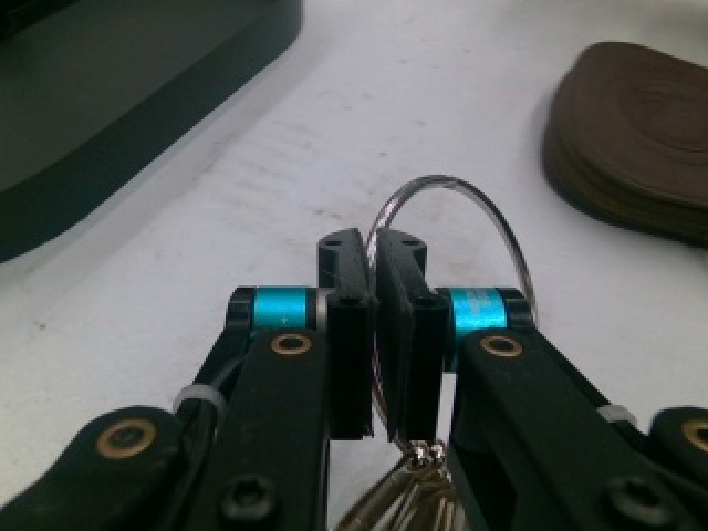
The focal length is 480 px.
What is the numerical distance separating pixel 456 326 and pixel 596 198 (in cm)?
14.9

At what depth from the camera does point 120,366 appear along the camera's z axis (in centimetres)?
15.4

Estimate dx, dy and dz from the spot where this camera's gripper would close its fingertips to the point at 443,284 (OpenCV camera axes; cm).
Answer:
(3.1, 0.0, 7.3)

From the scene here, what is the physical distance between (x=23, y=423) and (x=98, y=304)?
4.4 cm

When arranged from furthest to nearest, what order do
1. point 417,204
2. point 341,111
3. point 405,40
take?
point 405,40 > point 341,111 > point 417,204

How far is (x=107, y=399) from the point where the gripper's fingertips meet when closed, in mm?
95

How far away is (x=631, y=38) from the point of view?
1.027ft

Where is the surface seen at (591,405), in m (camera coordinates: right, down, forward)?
(0.030, 0.018, 0.062)

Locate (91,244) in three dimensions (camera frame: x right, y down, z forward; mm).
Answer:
(-103, -8, 181)

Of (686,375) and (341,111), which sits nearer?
(686,375)

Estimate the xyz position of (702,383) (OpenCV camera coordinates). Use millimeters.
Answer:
(121, 41, 173)

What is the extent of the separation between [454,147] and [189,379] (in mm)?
161

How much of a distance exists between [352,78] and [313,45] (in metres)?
0.039

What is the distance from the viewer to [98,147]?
0.587ft

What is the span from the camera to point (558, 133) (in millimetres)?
218

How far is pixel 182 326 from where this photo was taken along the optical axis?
0.542 ft

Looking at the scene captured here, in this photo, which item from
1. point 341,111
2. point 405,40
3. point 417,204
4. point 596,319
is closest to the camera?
point 596,319

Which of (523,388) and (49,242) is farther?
(49,242)

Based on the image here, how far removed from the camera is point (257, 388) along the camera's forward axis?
64mm

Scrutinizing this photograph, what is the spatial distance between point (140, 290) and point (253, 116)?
0.108 metres

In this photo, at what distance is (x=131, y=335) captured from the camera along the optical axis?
0.529ft

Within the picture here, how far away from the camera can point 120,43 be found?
0.262m

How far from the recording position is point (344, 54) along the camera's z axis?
0.900ft

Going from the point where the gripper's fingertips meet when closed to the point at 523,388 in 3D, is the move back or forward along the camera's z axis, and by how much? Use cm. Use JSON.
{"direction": "back", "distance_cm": 4.8}

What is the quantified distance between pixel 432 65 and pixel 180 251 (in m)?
0.181

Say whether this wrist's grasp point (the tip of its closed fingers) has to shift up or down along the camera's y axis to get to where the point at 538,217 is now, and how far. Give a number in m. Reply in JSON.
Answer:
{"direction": "up", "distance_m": 0.028}
